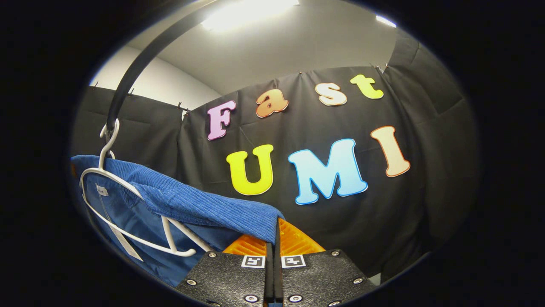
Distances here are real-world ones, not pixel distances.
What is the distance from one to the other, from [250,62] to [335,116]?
214.8 centimetres

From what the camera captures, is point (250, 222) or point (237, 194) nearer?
point (250, 222)

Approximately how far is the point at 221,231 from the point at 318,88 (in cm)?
95.2

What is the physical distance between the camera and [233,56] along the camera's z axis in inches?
65.49

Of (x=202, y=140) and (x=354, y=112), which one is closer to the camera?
(x=354, y=112)

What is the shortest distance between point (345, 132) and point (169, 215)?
744 mm

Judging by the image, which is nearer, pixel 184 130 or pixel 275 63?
pixel 184 130

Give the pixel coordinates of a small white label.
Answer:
[101,190]

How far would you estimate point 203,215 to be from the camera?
0.101 meters

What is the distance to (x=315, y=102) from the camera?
736 mm

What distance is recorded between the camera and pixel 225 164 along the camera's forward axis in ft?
2.695

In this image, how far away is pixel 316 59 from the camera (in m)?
1.730

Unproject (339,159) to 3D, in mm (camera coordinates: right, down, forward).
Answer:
(311, 15, 591)

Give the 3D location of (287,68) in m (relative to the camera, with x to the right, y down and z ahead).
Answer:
(0.260, -1.842, 1.997)

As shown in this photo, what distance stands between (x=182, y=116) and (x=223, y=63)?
63.83 inches

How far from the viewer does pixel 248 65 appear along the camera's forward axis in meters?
1.891

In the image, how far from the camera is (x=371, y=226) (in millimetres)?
435

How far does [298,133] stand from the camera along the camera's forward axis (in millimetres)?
713
